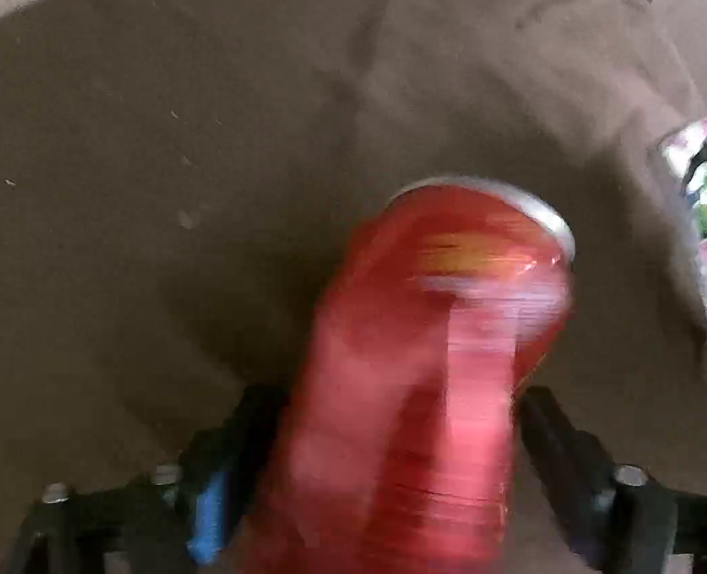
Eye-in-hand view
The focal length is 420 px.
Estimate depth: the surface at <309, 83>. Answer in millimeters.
Measured from the camera, the surface at <309, 83> is 146 mm away.
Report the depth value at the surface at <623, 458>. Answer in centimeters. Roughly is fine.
The z-distance from the camera to the surface at <623, 458> is 12 cm.
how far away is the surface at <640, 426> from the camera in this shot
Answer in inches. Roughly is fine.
The z-distance from the camera to the surface at <640, 426> is 5 in.
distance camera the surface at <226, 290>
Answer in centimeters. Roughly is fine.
Relative to the camera, the surface at <226, 290> sits at a depth of 13 cm.
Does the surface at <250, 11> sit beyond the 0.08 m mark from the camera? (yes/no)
yes
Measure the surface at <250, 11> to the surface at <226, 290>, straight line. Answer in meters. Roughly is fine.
The actual distance between the surface at <250, 11> and the surface at <226, 290> is close to 0.13 m.
